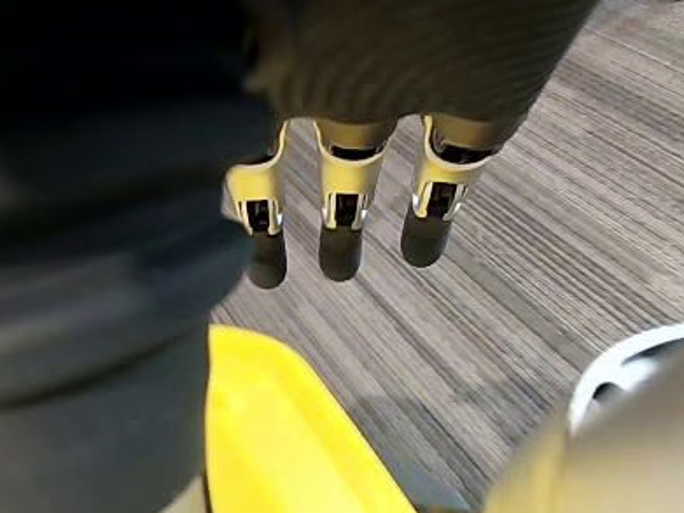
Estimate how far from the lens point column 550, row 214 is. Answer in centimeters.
61.9 centimeters
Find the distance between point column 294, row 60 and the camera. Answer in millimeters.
69 millimeters
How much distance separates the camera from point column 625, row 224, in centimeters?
58.0 centimeters
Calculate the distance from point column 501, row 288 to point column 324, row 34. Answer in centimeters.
57.5 centimeters
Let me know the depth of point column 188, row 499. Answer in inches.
2.5 inches
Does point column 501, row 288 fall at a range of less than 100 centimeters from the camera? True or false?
true
